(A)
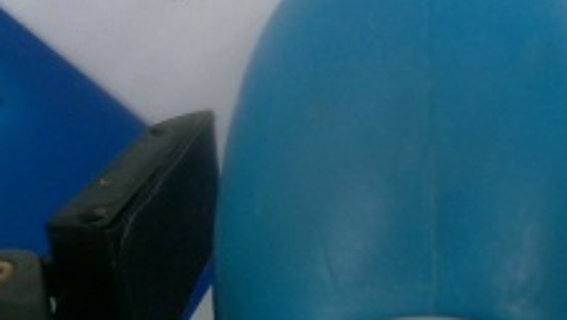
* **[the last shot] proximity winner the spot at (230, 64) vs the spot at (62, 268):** The spot at (62, 268)
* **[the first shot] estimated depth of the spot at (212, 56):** 216 millimetres
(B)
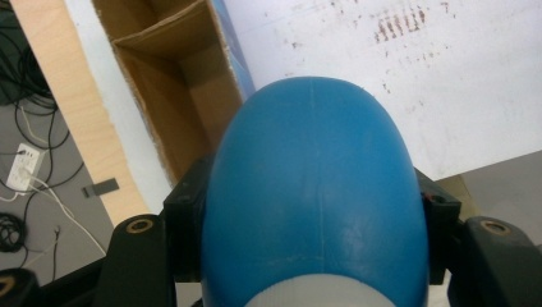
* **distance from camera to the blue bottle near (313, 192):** 66 millimetres
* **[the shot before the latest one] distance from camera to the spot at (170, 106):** 227 millimetres
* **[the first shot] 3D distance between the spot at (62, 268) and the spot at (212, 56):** 154 millimetres
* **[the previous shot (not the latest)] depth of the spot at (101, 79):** 230 millimetres
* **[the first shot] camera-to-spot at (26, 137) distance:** 186 millimetres
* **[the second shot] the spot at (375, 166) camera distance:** 72 millimetres
